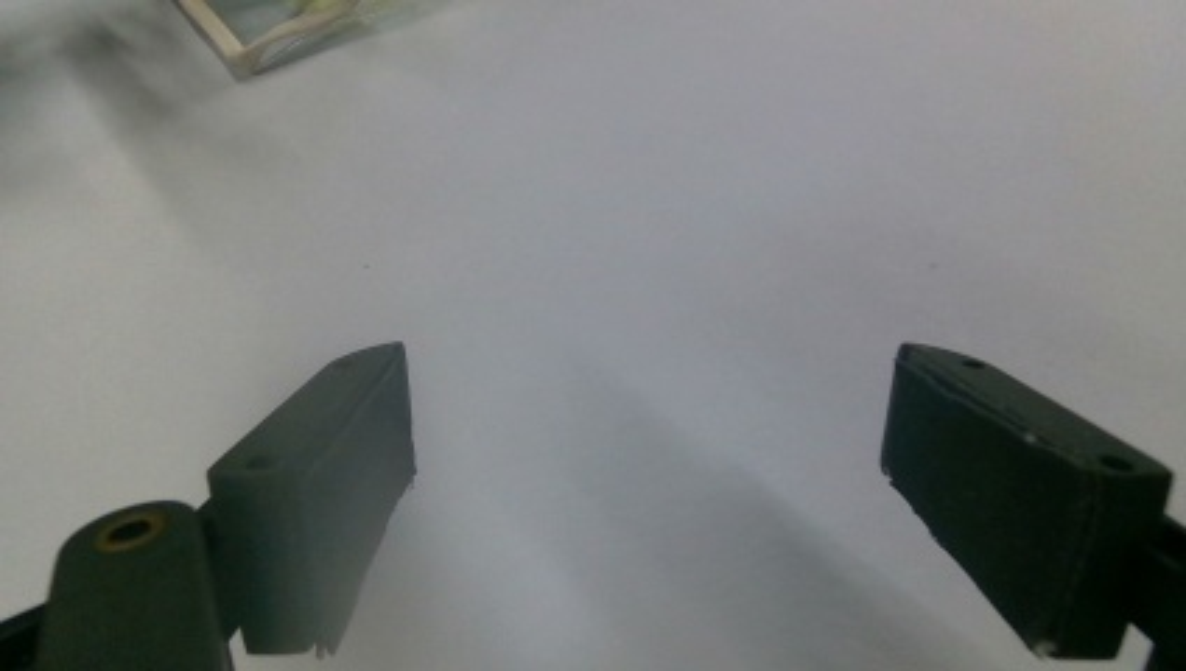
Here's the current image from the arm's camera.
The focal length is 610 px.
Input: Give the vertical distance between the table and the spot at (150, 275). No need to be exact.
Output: 0.00 m
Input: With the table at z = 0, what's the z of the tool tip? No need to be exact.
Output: 0.04 m
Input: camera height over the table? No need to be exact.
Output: 0.14 m
